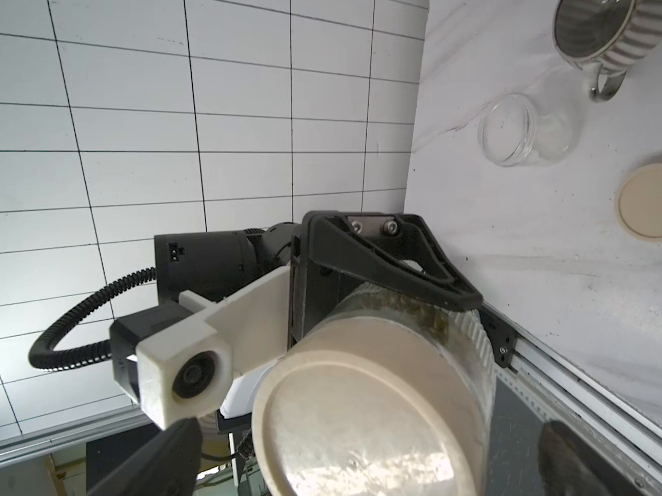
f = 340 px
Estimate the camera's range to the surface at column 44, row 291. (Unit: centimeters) ~63.2 cm
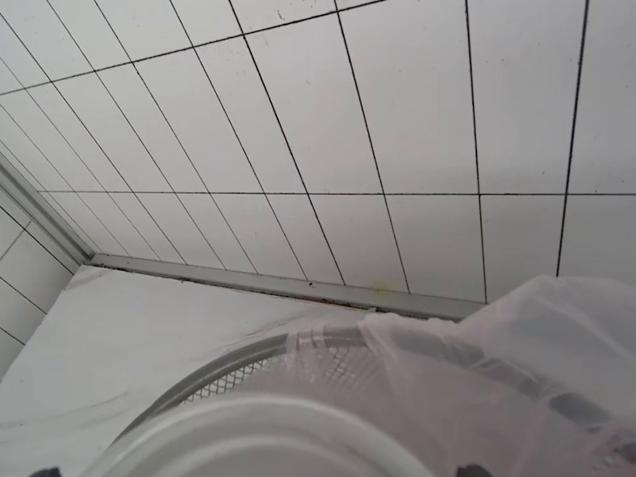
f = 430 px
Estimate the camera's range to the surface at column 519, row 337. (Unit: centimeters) ~13.4 cm
